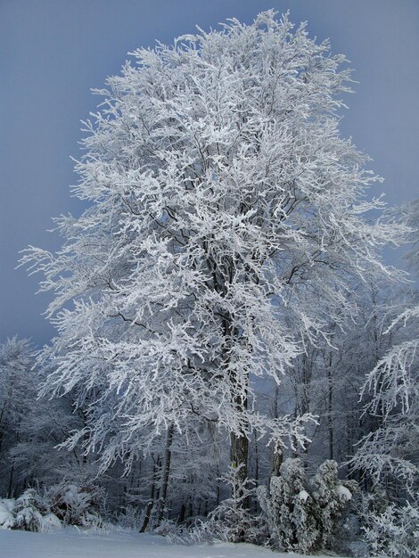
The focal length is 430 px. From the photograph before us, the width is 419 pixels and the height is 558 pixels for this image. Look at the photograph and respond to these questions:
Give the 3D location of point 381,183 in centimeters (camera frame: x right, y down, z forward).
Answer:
(312, -174, 789)

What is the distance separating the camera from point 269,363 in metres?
6.66

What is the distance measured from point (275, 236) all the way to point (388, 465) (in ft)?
21.7

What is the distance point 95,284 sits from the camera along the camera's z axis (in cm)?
805

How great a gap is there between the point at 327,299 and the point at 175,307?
302 centimetres

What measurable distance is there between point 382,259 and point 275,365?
3112 mm

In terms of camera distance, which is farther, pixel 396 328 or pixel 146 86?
pixel 396 328

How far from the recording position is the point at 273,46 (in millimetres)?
8859

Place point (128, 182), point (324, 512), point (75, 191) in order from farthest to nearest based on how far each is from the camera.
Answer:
point (75, 191) > point (128, 182) > point (324, 512)

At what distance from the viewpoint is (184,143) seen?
27.9 ft

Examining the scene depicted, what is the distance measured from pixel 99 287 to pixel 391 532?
6219 mm

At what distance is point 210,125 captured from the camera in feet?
22.4

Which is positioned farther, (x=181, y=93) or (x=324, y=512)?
(x=181, y=93)

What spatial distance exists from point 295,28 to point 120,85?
13.5 ft

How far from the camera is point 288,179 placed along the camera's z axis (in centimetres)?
750

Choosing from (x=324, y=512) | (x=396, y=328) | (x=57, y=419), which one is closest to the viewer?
(x=324, y=512)

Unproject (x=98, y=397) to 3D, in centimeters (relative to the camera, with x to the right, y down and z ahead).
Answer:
(-478, 509, 1869)

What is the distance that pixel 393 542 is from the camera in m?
5.90

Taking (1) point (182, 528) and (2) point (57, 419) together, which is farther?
(2) point (57, 419)

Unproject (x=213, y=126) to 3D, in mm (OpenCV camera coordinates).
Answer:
(65, -2474, 7023)

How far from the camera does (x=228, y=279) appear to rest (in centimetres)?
796

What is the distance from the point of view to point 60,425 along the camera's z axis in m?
20.3

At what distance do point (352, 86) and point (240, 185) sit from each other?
4.94 meters
